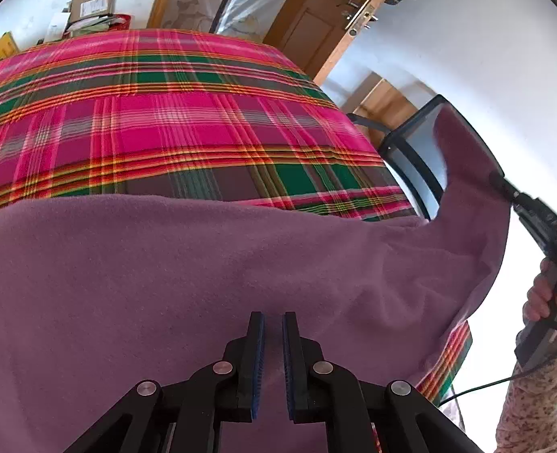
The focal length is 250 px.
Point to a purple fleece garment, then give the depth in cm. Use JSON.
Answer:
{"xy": [155, 283], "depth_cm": 11.4}

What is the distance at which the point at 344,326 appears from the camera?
0.141 m

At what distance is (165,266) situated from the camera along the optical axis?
0.120 meters

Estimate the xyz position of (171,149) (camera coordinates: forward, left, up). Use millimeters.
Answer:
(195, 92, 68)

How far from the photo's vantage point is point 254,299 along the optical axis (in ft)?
0.419

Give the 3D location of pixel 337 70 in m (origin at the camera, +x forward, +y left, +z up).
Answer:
(1.232, -0.344, 0.931)

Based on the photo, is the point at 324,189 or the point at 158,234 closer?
the point at 158,234

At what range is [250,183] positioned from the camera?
8.35 inches

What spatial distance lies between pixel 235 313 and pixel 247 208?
0.220 feet

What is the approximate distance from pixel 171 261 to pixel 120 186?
85 mm

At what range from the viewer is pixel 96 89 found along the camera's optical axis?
19.7 centimetres

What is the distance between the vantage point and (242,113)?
10.63 inches

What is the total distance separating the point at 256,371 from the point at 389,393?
45 mm

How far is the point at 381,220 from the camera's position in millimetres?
277

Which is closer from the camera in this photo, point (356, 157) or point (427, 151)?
point (356, 157)

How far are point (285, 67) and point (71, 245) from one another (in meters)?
0.494

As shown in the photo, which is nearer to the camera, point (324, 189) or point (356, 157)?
point (324, 189)

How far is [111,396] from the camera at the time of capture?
7.9 centimetres
